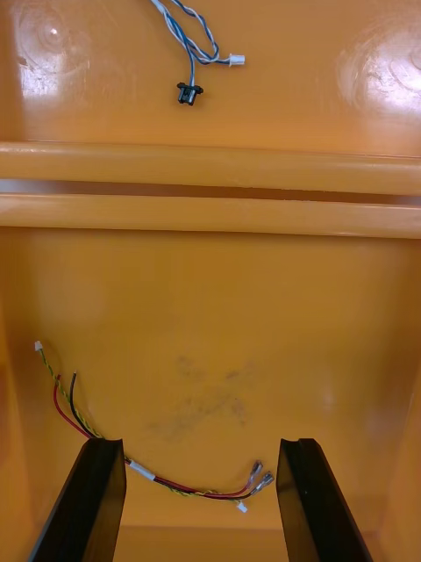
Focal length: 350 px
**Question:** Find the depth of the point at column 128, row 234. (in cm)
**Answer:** approximately 22.2cm

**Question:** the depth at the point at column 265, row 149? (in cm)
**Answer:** approximately 20.5cm

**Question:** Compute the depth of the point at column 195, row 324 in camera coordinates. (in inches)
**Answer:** approximately 9.5in

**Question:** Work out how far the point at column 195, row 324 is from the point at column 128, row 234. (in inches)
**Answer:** approximately 3.0in

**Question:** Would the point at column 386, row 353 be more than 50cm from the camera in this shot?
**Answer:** no

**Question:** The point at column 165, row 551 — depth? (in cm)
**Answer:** approximately 28.6cm

